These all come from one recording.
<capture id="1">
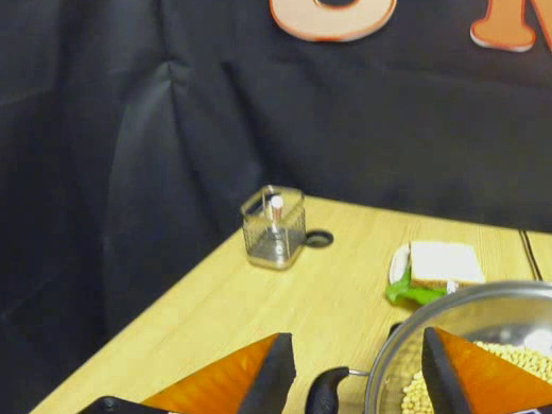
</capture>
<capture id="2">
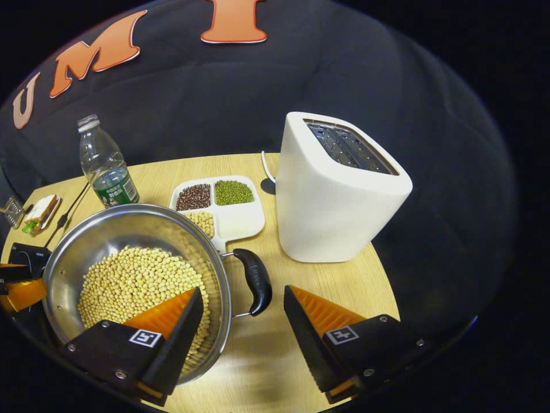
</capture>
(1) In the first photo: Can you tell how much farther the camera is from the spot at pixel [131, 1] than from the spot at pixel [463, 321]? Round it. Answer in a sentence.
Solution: My estimate is 27 cm.
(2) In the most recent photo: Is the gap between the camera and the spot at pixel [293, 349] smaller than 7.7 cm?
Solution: no
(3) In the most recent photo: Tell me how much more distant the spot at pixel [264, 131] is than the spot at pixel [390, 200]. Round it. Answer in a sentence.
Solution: My estimate is 35 cm.
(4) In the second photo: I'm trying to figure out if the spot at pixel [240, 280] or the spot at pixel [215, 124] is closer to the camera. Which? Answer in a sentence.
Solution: The spot at pixel [240, 280] is in front.
